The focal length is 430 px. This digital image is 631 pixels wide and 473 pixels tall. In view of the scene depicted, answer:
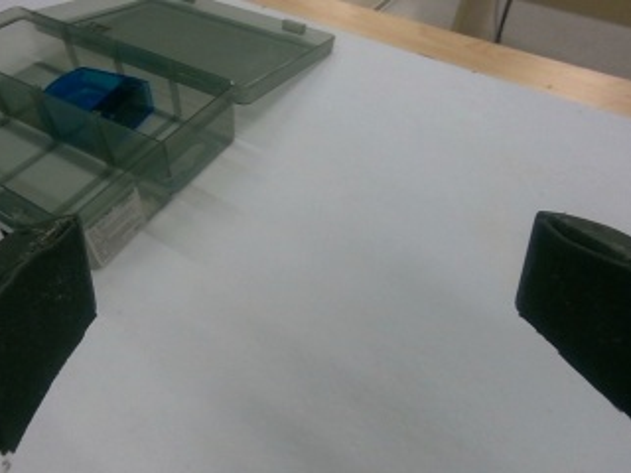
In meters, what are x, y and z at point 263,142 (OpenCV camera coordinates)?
(-0.035, -0.061, 0.279)

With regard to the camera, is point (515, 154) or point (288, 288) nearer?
point (288, 288)

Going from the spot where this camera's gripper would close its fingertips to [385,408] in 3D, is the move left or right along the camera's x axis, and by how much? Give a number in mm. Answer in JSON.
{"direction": "right", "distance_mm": 30}

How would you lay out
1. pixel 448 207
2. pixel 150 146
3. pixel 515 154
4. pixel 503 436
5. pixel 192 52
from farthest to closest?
pixel 192 52 > pixel 515 154 > pixel 448 207 > pixel 150 146 > pixel 503 436

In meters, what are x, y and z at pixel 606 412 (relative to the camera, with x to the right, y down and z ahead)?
(0.114, 0.070, 0.180)

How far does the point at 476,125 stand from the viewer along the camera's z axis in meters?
0.303

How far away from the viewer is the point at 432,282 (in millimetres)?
215

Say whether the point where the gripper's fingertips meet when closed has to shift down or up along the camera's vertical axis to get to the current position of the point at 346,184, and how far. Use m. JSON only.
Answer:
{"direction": "up", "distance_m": 0.037}

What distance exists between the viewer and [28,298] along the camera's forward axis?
63mm

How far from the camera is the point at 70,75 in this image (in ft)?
0.882

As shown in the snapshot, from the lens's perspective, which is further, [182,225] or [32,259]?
[182,225]

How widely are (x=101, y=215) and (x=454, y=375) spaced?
0.169 meters

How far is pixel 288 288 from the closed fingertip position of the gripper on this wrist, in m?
0.097

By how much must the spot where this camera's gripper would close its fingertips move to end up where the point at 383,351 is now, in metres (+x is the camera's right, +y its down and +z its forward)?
(0.031, 0.043, 0.076)

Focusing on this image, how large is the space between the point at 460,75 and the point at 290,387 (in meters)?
0.281

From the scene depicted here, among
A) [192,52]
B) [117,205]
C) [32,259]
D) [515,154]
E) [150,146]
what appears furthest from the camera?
[192,52]

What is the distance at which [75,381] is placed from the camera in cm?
16.9

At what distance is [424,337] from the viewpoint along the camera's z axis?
19.5cm

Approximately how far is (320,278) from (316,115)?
138 mm

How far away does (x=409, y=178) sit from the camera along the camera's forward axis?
26.4cm

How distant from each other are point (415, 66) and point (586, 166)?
0.147 m

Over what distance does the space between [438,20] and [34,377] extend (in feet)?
7.275

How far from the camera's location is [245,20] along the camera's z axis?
380mm

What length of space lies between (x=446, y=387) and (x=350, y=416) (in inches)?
1.67

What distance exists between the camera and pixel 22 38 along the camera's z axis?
0.987ft

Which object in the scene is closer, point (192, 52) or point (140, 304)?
point (140, 304)

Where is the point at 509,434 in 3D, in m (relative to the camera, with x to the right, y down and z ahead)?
(0.074, 0.076, 0.171)
